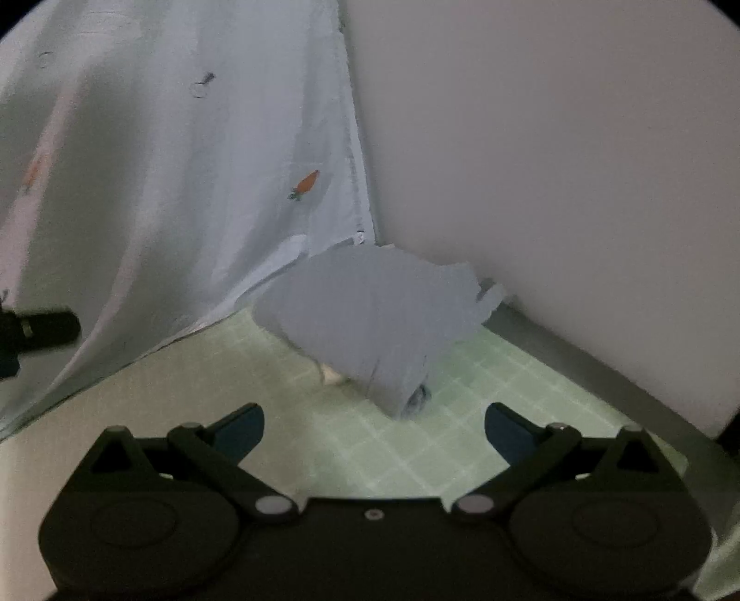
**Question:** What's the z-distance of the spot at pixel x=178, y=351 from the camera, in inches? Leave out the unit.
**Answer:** 20.2

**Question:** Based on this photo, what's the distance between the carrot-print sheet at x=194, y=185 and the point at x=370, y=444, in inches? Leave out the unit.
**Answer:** 18.2

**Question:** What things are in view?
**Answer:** A crumpled grey cloth, a pale green checked sheet, a hanging fabric with carrot prints, a plain wall and a black gripper are in view.

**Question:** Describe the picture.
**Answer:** A crumpled grey cloth lies on a pale green checked surface in a corner between a carrot-print fabric and a plain wall, with a black gripper in the foreground.

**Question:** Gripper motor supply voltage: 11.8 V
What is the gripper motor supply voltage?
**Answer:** The gripper motor supply voltage is 11.8 V.

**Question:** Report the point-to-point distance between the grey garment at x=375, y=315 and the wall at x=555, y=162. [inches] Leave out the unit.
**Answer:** 11.1

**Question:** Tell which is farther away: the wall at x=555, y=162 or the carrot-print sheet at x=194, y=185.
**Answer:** carrot-print sheet

